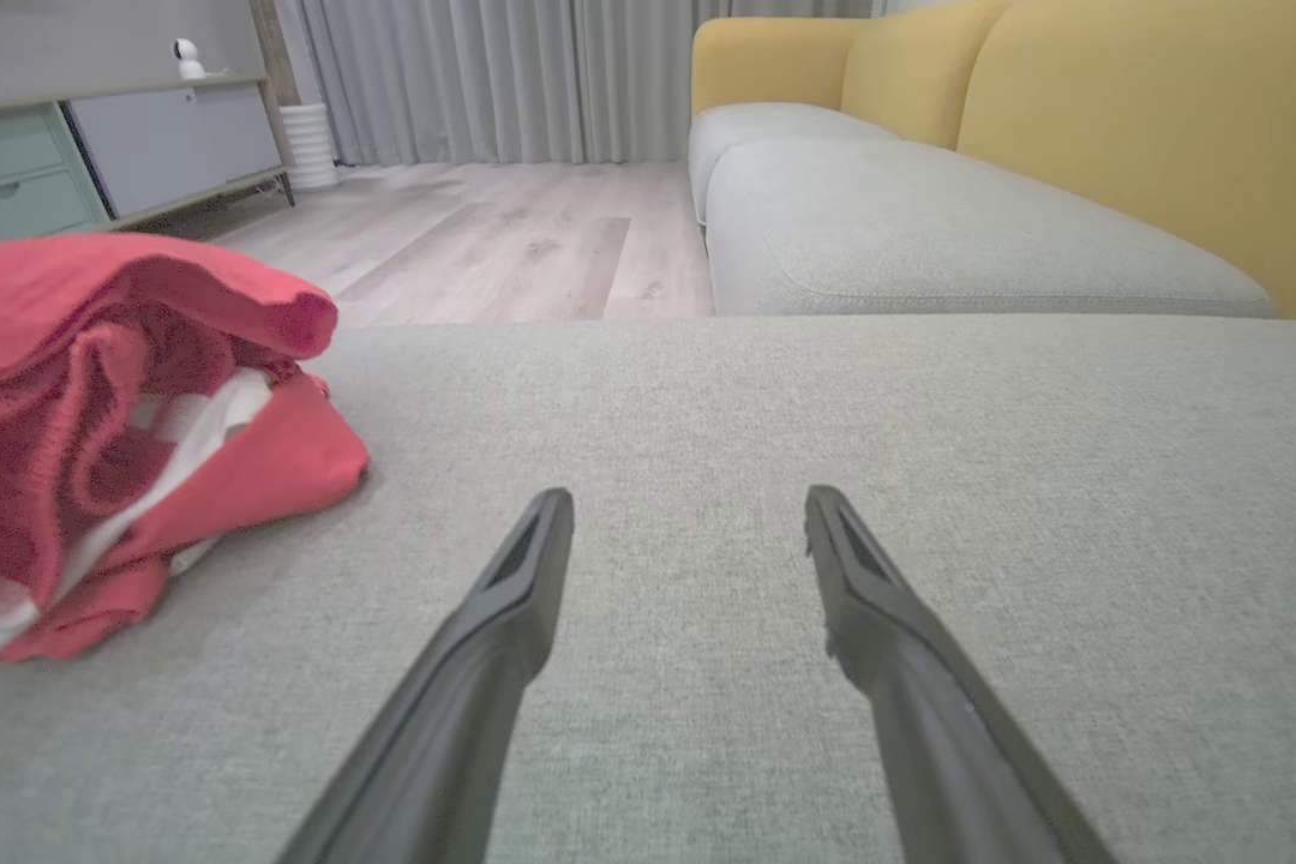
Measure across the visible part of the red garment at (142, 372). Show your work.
Real size: about 12.6 cm
Opposite edges: (142, 235), (142, 618)
Apparent size = 618 - 235 = 383 px
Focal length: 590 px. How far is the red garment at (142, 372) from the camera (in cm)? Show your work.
Depth = focal length * real size / apparent size = 590 * 12.6 / 383 = 19.4 cm
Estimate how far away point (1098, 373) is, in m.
0.312
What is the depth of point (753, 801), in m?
0.146
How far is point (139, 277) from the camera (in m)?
0.182
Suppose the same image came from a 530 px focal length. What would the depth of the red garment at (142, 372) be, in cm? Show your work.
Depth = focal length * real size / apparent size = 530 * 12.6 / 383 = 17.4 cm
